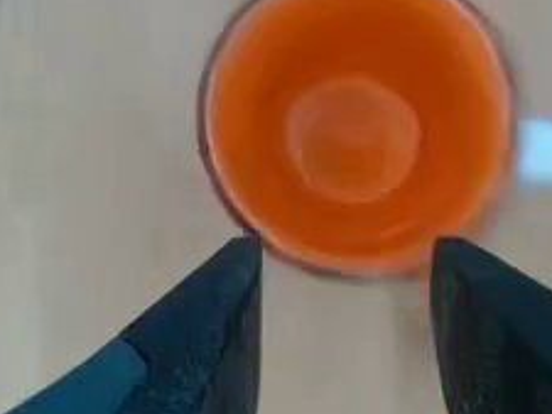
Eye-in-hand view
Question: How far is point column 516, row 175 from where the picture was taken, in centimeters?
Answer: Close to 31.1 centimeters.

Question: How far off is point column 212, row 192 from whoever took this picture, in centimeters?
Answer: About 31.9 centimeters from the camera.

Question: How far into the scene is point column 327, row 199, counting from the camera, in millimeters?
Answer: Somewhere near 303 millimeters.

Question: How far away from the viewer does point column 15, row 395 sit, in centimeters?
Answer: I'd say 32.6 centimeters.

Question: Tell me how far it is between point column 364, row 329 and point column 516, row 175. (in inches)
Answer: Estimated: 3.3 inches.

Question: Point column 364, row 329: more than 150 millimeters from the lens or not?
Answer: Yep

